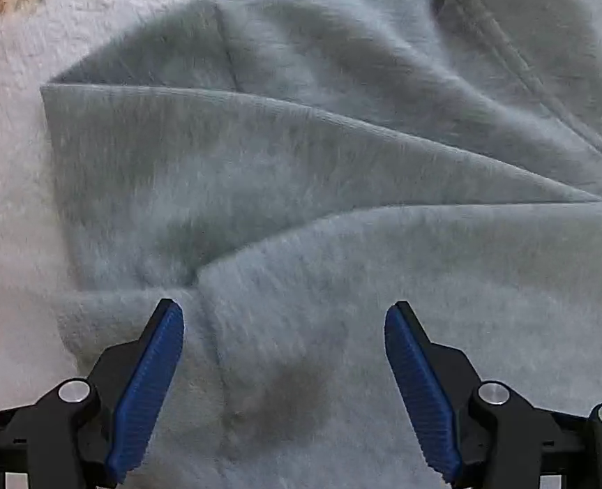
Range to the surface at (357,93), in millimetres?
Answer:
roughly 141mm
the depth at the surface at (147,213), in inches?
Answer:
roughly 5.4in
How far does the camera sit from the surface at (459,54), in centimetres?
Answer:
roughly 14.4cm
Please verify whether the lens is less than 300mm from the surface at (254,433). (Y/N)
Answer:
Y
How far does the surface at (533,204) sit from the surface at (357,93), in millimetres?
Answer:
roughly 76mm
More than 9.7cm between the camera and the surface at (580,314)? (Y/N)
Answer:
Y
